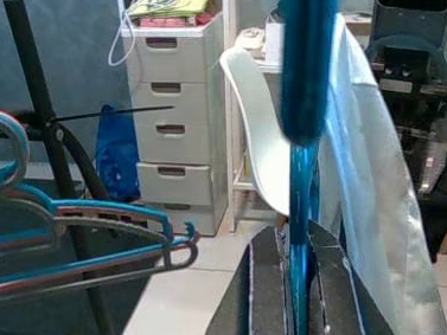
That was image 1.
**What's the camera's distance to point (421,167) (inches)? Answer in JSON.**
{"value_in": 11.7}

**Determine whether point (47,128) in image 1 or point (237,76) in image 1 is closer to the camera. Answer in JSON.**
{"value": "point (47,128) in image 1"}

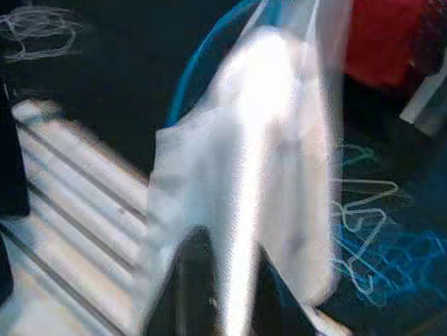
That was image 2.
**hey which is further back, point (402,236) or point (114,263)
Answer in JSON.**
{"value": "point (402,236)"}

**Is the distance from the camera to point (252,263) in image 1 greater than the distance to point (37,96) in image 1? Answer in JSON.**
{"value": false}

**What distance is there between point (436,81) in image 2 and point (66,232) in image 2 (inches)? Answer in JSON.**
{"value_in": 45.8}

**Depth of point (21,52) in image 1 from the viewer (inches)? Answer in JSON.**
{"value_in": 24.6}

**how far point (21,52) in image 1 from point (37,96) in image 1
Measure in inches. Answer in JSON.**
{"value_in": 2.6}

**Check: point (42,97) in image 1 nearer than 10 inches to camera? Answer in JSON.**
{"value": false}

